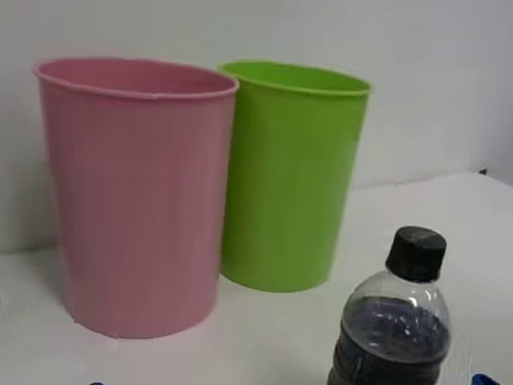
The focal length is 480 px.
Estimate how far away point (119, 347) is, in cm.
43.4
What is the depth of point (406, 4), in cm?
71.3
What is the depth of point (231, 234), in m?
0.53
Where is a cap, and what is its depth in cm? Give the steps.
Location: (417, 251)
Opposite edges: (391, 246), (442, 263)
Span in pixels = √((442 − 391)² + (263 − 246)²) = 54 px
Actual span ≈ 3.0 cm
Depth = focal length × actual span / span in pixels = 480 × 3.0 / 54 = 26.7 cm
